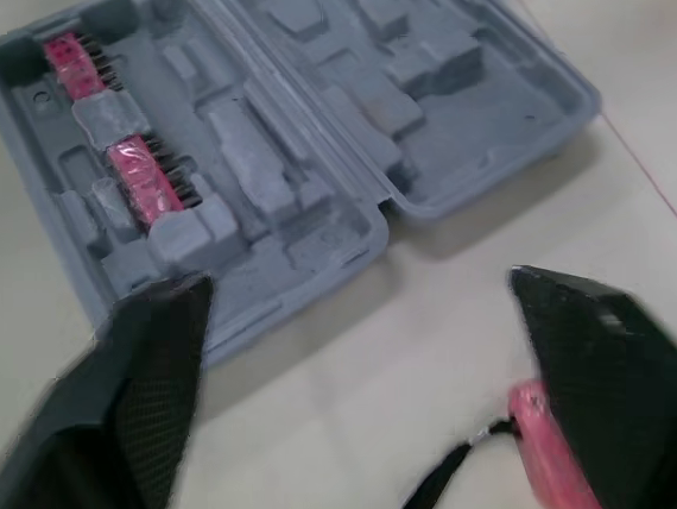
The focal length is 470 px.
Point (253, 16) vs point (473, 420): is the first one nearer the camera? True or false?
false

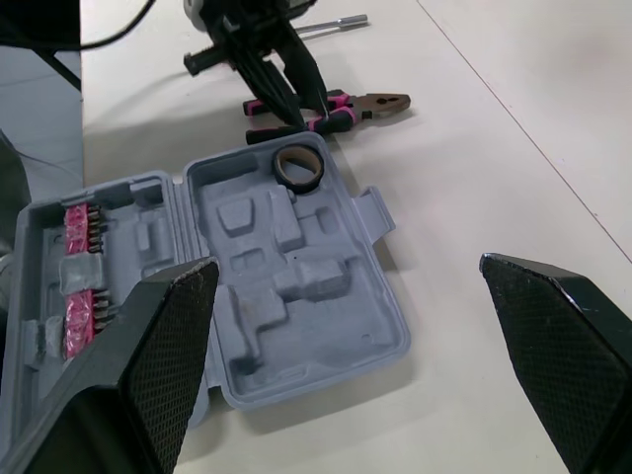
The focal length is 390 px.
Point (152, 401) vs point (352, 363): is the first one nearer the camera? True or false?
true

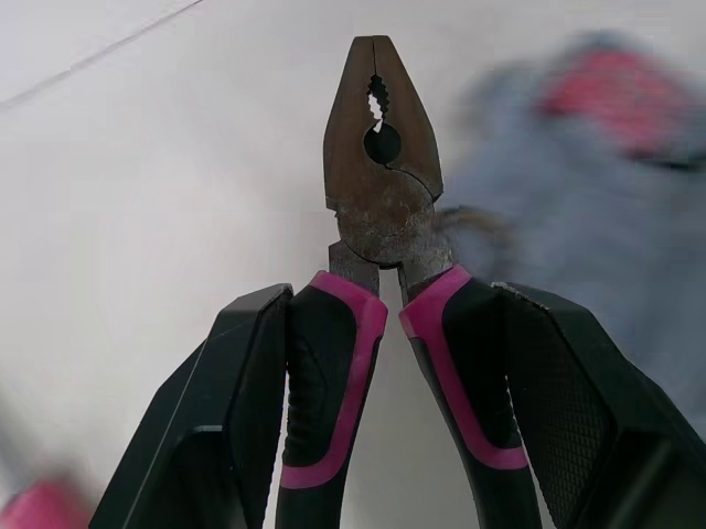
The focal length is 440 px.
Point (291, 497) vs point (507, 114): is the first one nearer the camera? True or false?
true

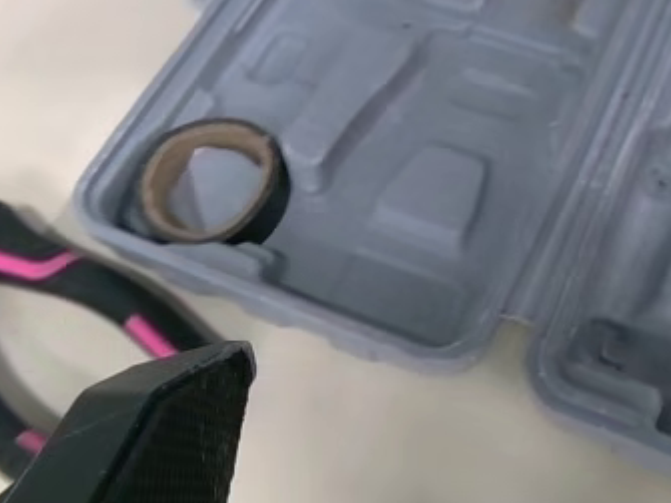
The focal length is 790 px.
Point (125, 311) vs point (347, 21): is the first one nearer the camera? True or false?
true

